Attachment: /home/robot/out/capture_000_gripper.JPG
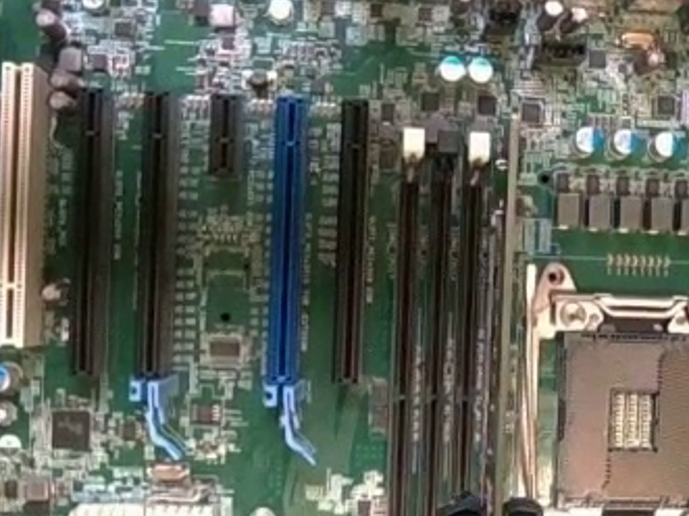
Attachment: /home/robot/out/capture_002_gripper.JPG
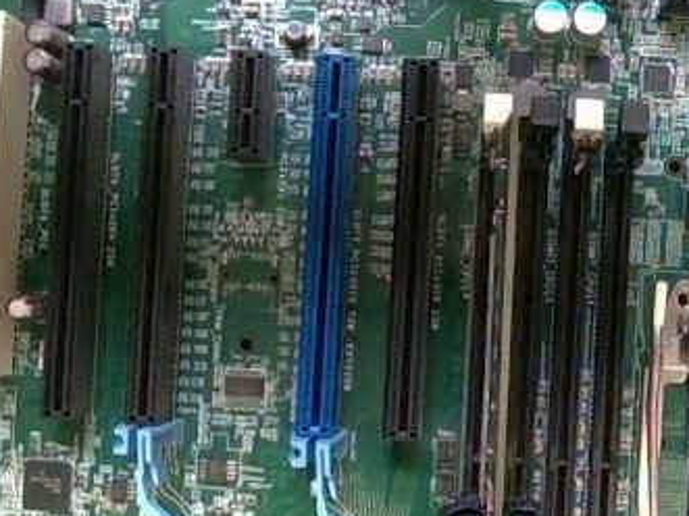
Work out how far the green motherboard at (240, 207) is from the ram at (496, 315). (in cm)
6.8cm.

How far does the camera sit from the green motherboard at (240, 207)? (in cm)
20.7cm.

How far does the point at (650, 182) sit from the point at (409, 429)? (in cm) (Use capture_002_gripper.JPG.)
8.4cm.

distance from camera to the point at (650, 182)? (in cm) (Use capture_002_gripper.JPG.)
19.5cm.

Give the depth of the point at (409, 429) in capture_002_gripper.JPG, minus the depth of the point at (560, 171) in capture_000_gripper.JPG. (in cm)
-8.0cm.

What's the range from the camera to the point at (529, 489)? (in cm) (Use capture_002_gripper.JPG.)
19.1cm.

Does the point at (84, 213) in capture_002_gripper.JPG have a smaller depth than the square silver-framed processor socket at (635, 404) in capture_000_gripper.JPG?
Yep.

